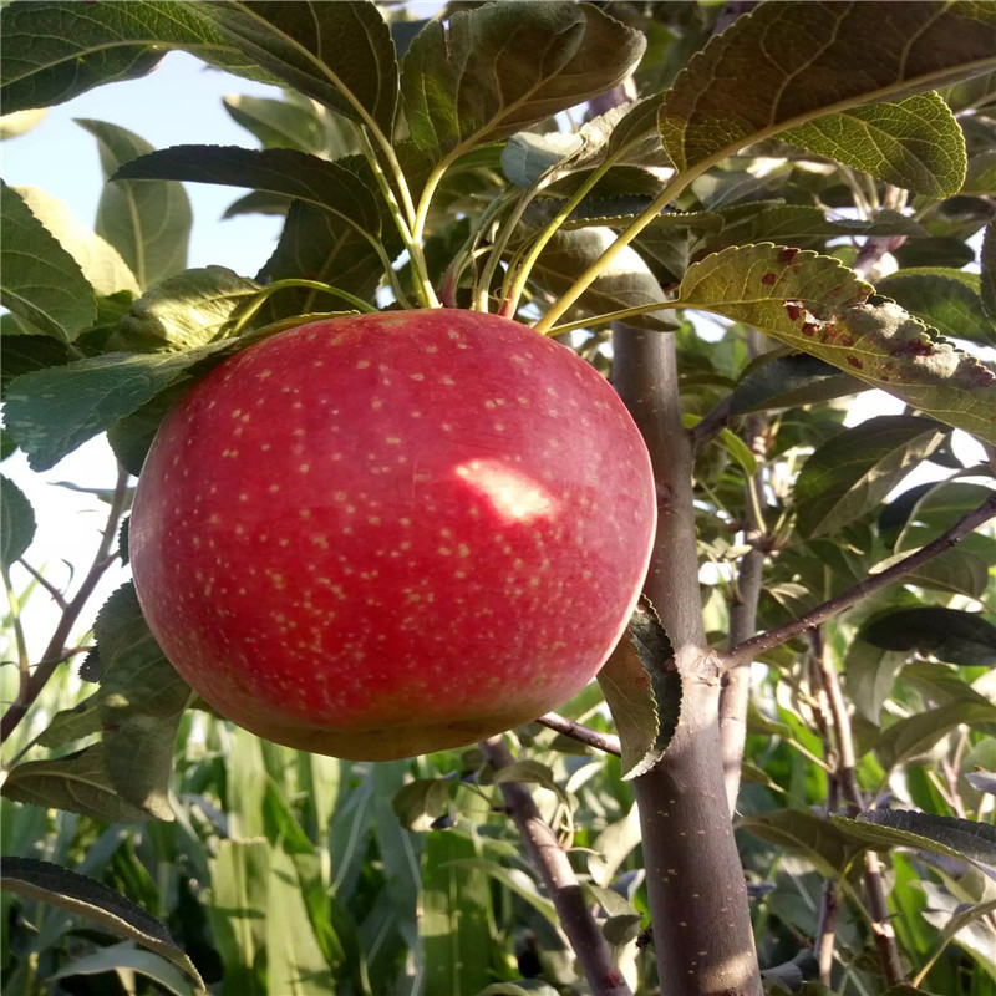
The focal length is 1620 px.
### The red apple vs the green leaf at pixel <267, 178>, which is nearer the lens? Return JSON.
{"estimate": "red apple"}

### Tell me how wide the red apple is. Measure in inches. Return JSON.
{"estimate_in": 3.2}

